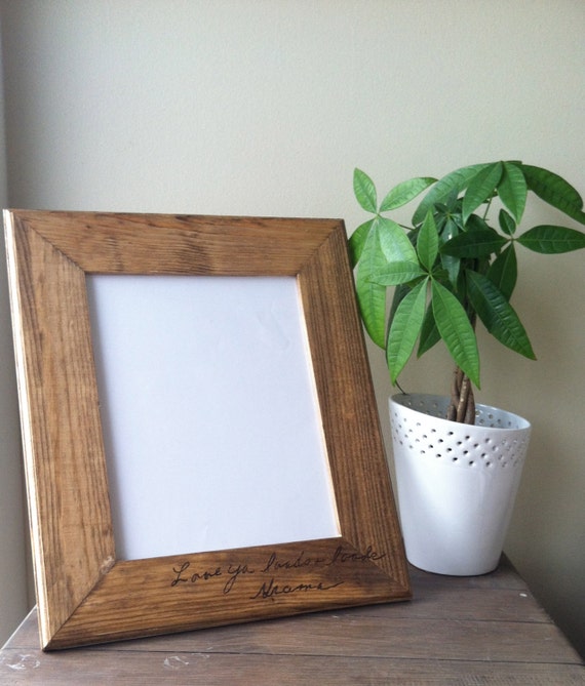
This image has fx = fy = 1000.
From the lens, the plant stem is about 940 millimetres away.
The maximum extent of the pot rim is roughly 141 millimetres.
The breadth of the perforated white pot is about 113 millimetres.
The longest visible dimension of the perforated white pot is 162 millimetres.
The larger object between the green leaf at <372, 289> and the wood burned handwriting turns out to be the wood burned handwriting.
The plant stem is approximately 22 millimetres in width.
